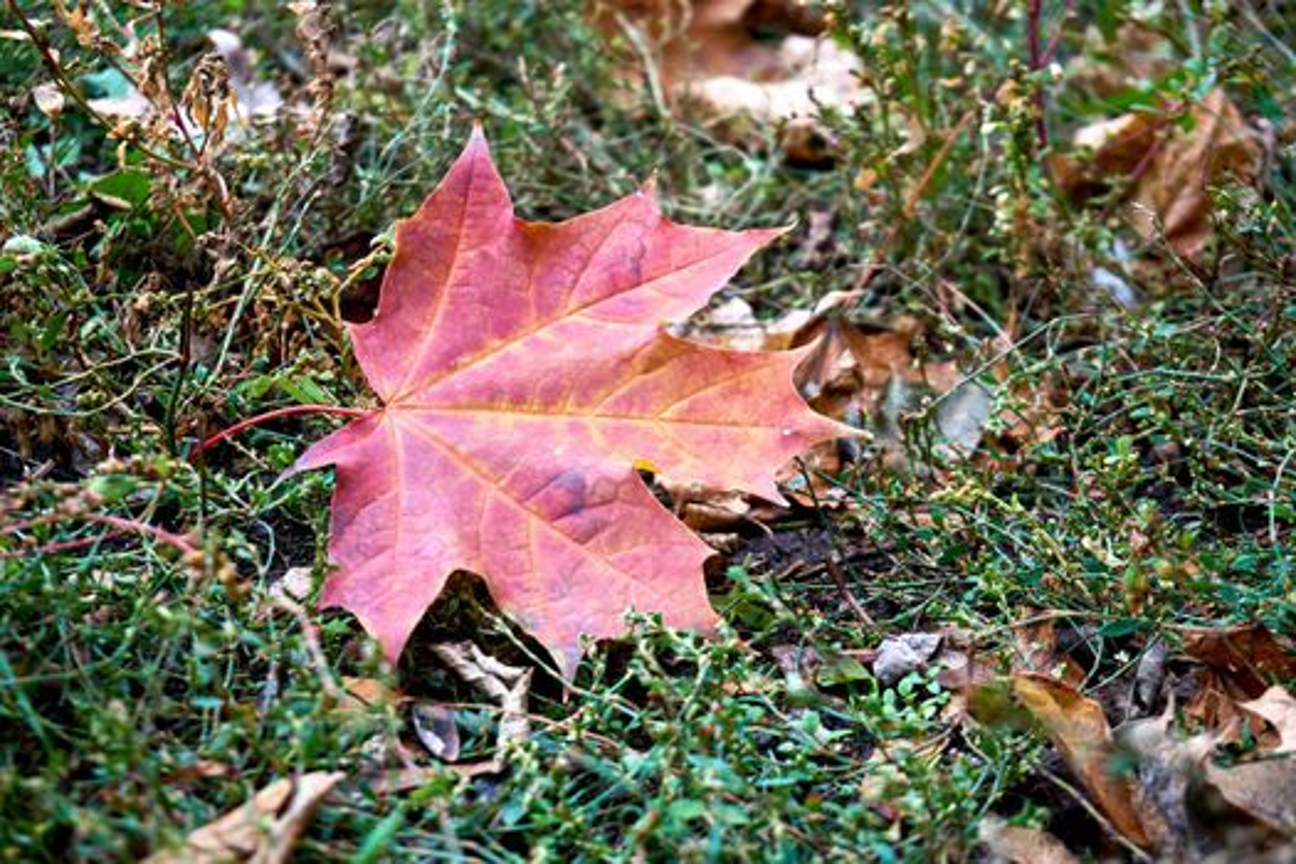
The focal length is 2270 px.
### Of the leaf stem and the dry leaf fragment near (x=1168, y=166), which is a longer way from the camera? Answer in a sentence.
Of the leaf stem and the dry leaf fragment near (x=1168, y=166), the one farther from the camera is the dry leaf fragment.

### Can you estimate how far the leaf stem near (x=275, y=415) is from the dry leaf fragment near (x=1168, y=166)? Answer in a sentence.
From the dry leaf fragment near (x=1168, y=166) to the leaf stem near (x=275, y=415) it is 30.5 centimeters.

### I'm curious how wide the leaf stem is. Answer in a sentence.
To fit around the leaf stem, the fingers should spread 0.2 centimeters.

